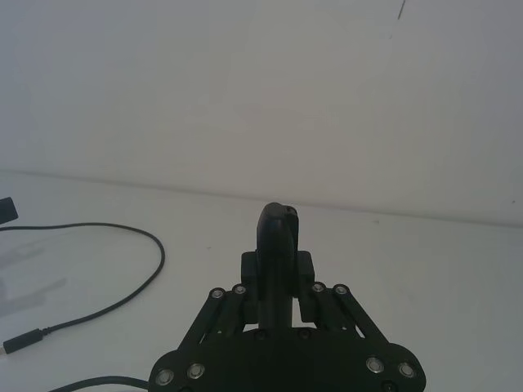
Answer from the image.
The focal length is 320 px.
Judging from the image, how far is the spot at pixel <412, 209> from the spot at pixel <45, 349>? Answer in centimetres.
56.5 centimetres.
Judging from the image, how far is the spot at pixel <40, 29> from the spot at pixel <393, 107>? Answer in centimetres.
59.6 centimetres.
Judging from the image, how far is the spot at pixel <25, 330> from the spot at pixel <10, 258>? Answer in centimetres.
13.8 centimetres.
